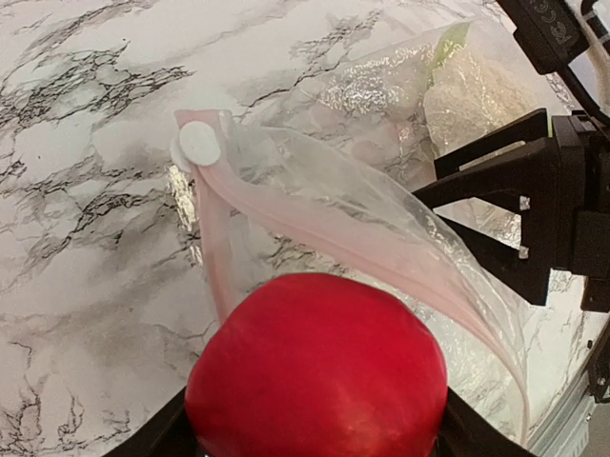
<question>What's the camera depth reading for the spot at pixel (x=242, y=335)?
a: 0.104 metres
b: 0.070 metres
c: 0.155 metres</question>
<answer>b</answer>
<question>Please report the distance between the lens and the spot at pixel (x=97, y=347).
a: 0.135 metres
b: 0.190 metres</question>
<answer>a</answer>
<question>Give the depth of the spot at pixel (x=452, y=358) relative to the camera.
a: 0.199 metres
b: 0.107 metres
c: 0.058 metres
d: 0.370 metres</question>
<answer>a</answer>
